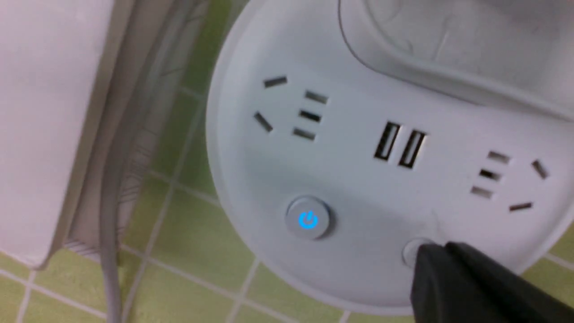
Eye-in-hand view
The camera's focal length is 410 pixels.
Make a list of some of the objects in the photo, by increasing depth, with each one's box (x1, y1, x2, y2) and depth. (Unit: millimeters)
1. white round power strip: [207, 0, 574, 315], 139 mm
2. gray cable: [100, 0, 197, 323], 161 mm

